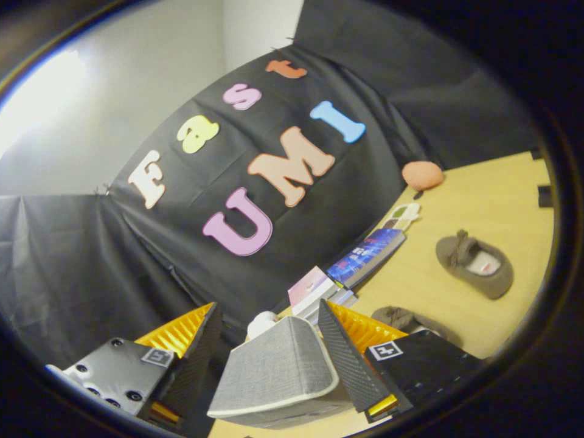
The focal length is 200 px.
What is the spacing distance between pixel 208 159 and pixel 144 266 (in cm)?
71.8

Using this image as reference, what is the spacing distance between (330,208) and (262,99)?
30.77 inches

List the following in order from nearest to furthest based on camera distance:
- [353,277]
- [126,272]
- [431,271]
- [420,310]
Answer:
1. [420,310]
2. [431,271]
3. [353,277]
4. [126,272]

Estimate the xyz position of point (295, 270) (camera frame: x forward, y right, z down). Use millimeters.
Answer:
(957, 20, 291)

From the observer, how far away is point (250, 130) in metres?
0.918

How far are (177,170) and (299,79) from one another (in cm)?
94.3

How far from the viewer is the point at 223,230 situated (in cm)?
93.6

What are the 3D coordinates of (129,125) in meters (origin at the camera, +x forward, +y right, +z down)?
(0.859, -1.058, -0.755)

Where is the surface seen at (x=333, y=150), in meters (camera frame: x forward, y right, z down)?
(0.944, 0.217, -0.396)

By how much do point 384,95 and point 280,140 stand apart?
30.95 inches

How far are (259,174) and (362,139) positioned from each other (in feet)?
1.949

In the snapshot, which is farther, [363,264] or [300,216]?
[300,216]

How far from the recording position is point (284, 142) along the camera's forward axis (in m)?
0.930

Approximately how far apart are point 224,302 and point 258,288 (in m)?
0.222

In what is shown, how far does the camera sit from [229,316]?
956 mm

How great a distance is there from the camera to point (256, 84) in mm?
903

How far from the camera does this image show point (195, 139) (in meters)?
0.902

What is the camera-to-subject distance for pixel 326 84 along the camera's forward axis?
926 millimetres

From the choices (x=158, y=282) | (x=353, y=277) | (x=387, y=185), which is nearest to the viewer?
(x=353, y=277)

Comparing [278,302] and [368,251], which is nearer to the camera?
[368,251]

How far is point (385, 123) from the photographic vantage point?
0.938 meters

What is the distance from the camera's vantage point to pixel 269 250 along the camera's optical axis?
948mm

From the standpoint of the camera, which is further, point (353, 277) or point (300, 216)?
point (300, 216)
